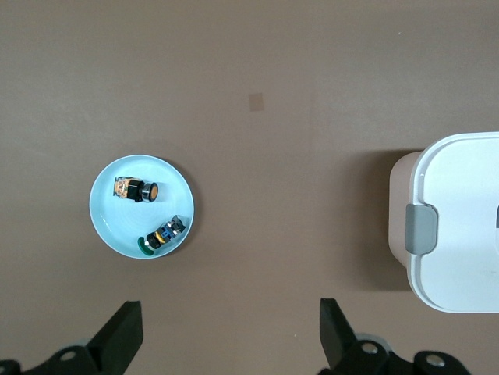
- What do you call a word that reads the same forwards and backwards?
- A palindrome
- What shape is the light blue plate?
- Round
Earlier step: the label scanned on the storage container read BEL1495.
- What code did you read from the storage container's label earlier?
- The label on the storage container read BEL1495.
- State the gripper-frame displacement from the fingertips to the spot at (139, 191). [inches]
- Head 7.1 inches left, 1.2 inches up and 13.8 inches forward.
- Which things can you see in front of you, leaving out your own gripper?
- I can see a light blue plate holding two small battery-like objects, and a white lidded container with a grey latch on a brownish surface.
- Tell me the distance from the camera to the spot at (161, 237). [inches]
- It's roughly 20.3 inches from the lens.
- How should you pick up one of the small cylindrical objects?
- Grip it gently across its sides
